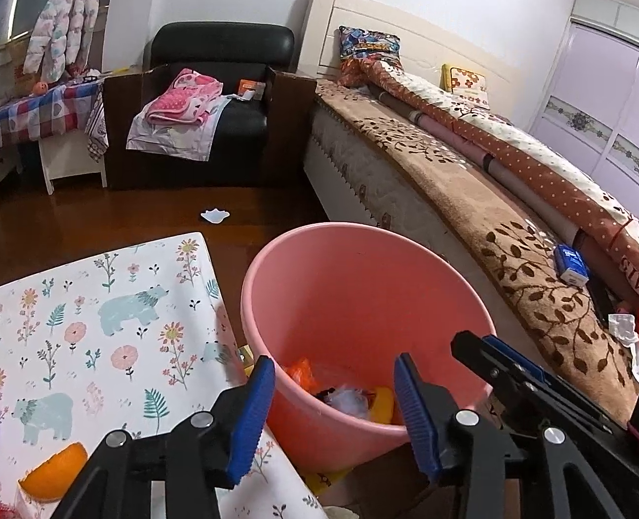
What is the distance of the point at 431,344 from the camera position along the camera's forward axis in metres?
0.315

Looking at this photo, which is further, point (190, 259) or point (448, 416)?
point (190, 259)

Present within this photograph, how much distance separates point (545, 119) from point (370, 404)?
3235 mm

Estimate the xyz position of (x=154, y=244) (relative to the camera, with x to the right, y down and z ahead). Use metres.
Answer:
(-0.163, -0.017, 0.269)

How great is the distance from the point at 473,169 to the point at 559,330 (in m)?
0.511

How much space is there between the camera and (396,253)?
32.5 cm

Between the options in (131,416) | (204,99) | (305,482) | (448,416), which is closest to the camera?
(448,416)

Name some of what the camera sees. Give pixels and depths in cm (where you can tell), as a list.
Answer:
- orange peel (56, 467)
- bed (488, 208): 52.2 cm
- floral cloth (93, 326): 19.7 cm
- pink plastic bin (364, 297): 35.1 cm

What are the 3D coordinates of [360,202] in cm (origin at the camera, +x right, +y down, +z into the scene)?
(11.9, -16.8, 87.5)

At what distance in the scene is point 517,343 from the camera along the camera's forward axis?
37.2cm

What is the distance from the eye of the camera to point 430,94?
0.943 meters

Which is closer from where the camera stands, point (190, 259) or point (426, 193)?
point (190, 259)

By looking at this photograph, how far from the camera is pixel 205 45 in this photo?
125.7 centimetres

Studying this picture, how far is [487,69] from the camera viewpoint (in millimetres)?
1768

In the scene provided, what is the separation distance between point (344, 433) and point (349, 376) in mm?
263

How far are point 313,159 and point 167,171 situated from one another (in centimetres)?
64.5

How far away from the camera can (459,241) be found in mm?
511

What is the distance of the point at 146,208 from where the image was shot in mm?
1127
